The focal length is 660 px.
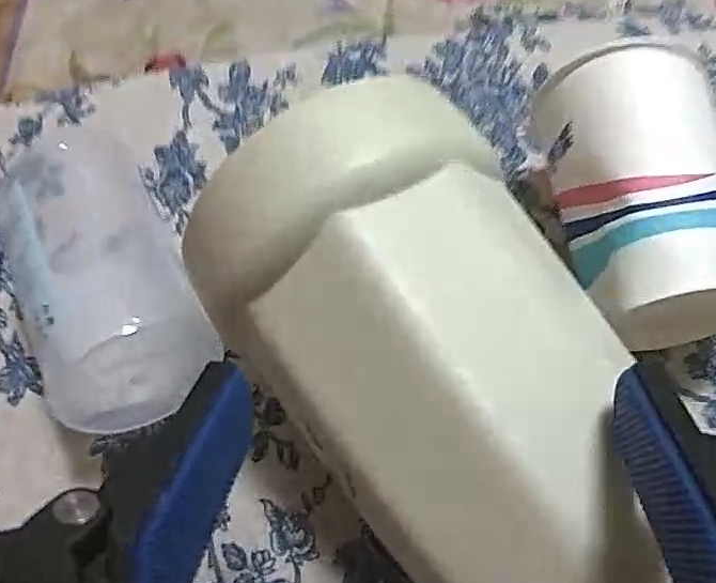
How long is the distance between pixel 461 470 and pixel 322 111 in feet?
0.27

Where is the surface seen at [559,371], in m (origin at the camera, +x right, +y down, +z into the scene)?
(0.040, 0.017, 0.128)

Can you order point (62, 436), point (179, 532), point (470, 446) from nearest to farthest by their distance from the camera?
point (179, 532)
point (470, 446)
point (62, 436)

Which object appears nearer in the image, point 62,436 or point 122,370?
point 122,370

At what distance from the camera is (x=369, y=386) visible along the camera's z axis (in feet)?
0.43

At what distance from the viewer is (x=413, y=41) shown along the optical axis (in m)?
0.29

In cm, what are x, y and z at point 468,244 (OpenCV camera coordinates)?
(2.4, -1.0, 13.9)

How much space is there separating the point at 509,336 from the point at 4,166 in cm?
24.3

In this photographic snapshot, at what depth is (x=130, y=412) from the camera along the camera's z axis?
0.19 meters

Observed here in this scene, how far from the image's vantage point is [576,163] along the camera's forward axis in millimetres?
194

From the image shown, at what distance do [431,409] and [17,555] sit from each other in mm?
81

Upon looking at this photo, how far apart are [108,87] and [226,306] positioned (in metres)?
0.18

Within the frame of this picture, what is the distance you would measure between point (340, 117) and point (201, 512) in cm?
9.1

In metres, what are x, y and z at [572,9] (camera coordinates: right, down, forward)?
(0.262, -0.347, 0.727)

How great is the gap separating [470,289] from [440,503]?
0.04 meters

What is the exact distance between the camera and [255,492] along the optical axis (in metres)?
0.19

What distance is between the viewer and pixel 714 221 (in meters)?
0.17

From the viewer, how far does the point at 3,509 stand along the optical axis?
0.19 metres

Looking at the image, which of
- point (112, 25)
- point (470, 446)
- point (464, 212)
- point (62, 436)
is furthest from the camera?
point (112, 25)

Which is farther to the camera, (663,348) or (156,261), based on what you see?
(663,348)

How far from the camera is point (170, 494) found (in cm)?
8.5

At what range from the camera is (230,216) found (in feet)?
0.48
